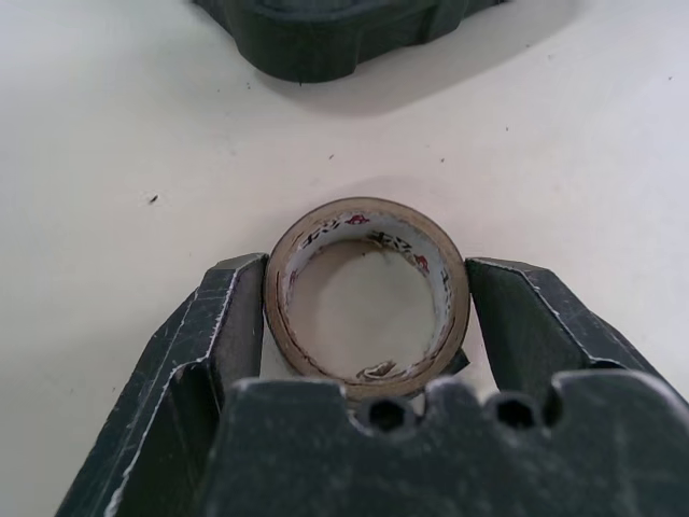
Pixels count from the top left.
Tell me if the tape roll at (369, 294) is farther away than the point at (514, 63).
Answer:
no
Check whether the distance from the camera to the point at (164, 186) is below 19 centimeters.
Answer:
yes
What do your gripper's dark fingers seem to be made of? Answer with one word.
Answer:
Plastic
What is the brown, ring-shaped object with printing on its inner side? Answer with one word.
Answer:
Tape
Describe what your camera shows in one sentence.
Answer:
A nearly used-up roll of brown tape sits between two dark gripper fingers on a white surface dotted with small dark specks, with part of a black object at the top.
